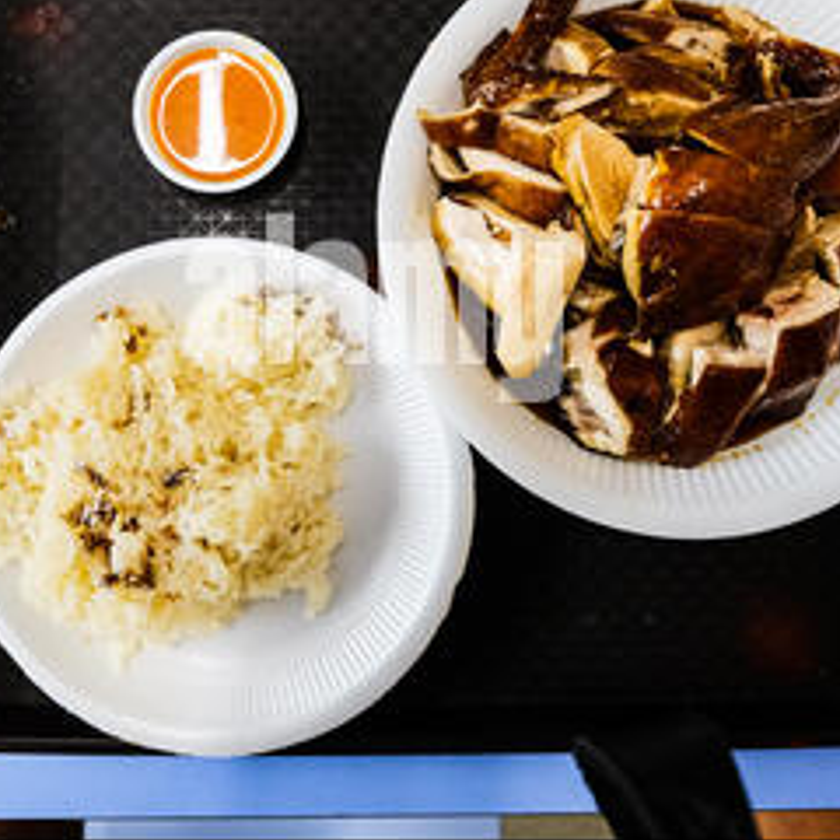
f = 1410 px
Operator: Can you estimate how far the orange sauce cup at [215, 110] is from the black plastic tray at [64, 187]?
Robot: 6.7 centimeters
Operator: Taking depth into account, what's the distance between point [390, 537] and point [729, 292]?
Robot: 15.4 centimeters
Operator: If I'm looking through this camera, how far away is the orange sauce cup?
Robot: 53.9 centimeters
Operator: what is distance between point [589, 400] and point [533, 302]
Robot: 4.5 centimeters
Operator: What's the extra depth of the black plastic tray at [64, 187] beyond point [729, 292]?
Robot: 7.8 centimeters
